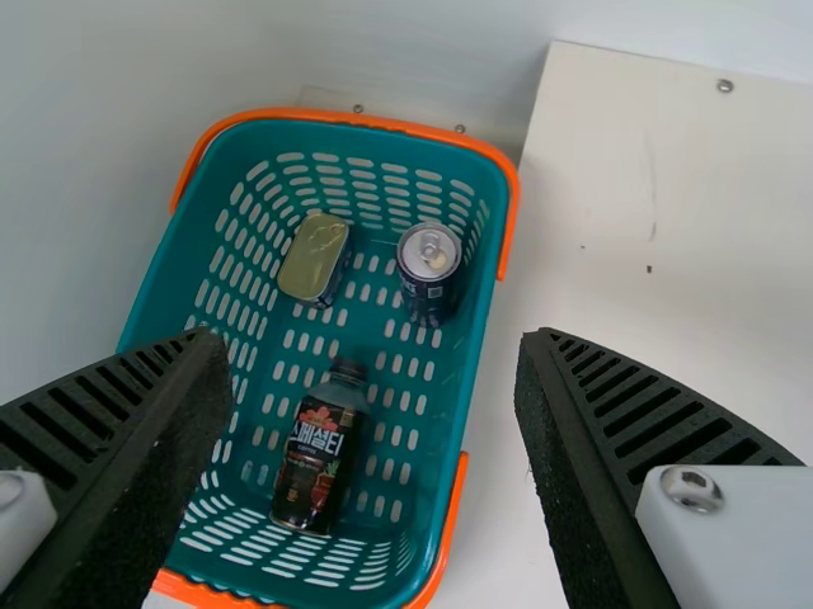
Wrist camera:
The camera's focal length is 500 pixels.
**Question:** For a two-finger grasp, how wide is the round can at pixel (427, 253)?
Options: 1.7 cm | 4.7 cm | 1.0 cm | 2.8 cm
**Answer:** 4.7 cm

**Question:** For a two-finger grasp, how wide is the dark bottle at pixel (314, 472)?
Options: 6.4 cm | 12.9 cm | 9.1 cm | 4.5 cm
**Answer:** 6.4 cm

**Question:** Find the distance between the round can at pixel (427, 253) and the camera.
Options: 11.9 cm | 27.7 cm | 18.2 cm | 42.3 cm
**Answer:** 42.3 cm

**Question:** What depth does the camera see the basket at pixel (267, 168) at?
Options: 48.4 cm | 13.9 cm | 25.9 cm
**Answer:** 48.4 cm

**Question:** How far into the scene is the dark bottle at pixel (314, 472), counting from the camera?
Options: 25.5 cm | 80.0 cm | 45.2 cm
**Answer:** 45.2 cm

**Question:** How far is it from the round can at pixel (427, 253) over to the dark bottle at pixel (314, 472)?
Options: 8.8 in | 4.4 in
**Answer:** 8.8 in

